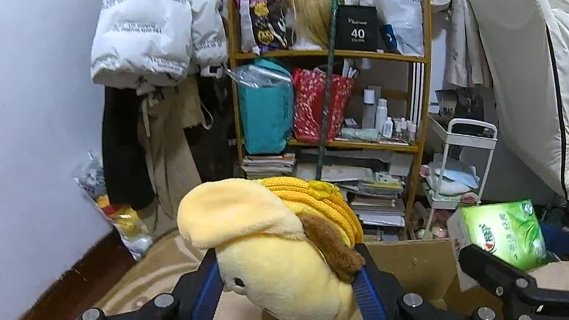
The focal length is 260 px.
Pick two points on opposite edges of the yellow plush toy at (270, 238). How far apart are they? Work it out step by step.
Actual size ≈ 5.7 cm
Edge pixels: (266, 310), (274, 178)
Size in the image = √((274 − 266)² + (310 − 178)²) = 132 px
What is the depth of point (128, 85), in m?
0.61
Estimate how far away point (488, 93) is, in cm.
83.0
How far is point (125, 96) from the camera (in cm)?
71.5
